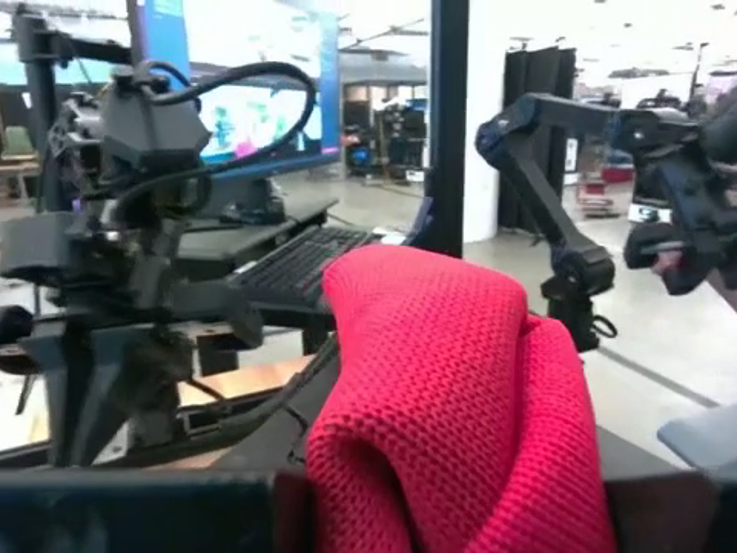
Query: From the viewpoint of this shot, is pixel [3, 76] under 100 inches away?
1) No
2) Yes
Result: 1
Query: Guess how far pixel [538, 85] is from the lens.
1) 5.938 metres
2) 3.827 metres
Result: 2
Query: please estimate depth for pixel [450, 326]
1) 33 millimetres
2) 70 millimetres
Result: 2
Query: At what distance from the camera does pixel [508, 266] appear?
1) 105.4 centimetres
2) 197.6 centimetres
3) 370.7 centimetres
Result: 3
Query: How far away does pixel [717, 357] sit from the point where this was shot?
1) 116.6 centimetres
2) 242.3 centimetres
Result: 2
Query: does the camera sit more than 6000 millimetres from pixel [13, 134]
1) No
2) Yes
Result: 1
